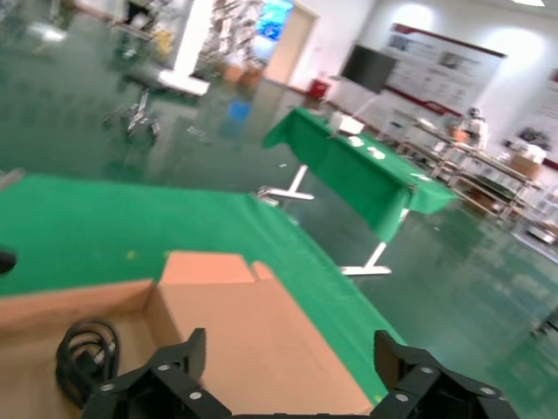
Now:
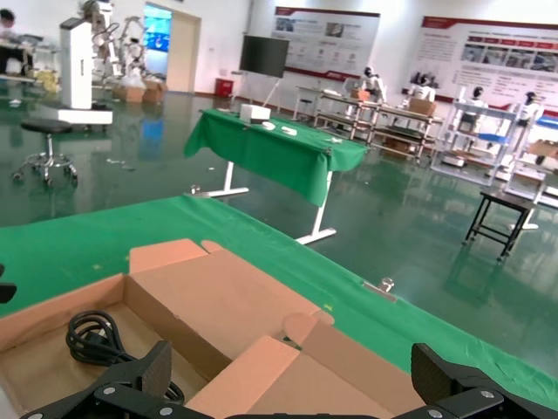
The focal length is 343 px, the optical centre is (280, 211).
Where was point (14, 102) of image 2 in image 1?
[127, 54]
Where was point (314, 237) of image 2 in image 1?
[365, 271]
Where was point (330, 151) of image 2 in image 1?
[415, 189]
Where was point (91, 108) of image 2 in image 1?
[191, 76]
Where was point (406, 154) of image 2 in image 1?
[487, 211]
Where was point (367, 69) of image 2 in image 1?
[472, 109]
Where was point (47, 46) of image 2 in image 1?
[173, 9]
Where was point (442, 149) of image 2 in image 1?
[531, 218]
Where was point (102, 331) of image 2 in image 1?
[101, 354]
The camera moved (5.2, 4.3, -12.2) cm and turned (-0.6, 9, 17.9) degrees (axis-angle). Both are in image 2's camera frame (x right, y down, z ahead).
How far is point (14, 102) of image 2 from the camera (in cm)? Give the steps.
In image 1: (127, 54)
Lens distortion: small
Without the rotation = (127, 54) rotated by (0.6, -9, -17.9) degrees = (9, 103)
Shift in x = 9 - 14 = -5 px, too small to triangulate
Depth by eye: about 473.7 cm
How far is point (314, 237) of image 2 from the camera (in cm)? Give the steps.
In image 1: (365, 271)
Lens distortion: small
Without the rotation = (365, 271) rotated by (0.6, -9, -17.9) degrees = (323, 246)
Shift in x = 323 - 314 = 9 px, too small to triangulate
Depth by eye: about 231.0 cm
